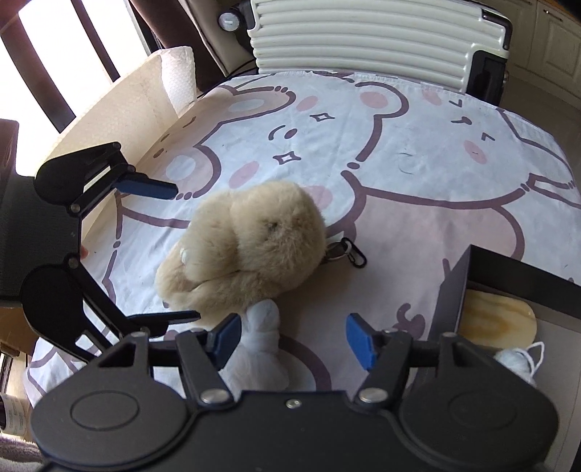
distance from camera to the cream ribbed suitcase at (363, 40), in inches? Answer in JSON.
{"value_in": 13.8}
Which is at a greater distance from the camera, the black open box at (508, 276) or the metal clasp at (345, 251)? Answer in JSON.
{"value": "metal clasp"}
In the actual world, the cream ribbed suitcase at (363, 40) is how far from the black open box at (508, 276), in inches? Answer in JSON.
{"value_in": 17.0}
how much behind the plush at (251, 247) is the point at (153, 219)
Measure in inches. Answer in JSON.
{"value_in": 5.2}
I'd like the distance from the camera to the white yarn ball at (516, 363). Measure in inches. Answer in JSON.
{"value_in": 5.0}
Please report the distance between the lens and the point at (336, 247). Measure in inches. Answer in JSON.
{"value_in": 9.7}
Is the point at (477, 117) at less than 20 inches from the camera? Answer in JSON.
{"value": true}
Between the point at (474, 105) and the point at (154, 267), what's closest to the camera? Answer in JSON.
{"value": "point at (154, 267)"}
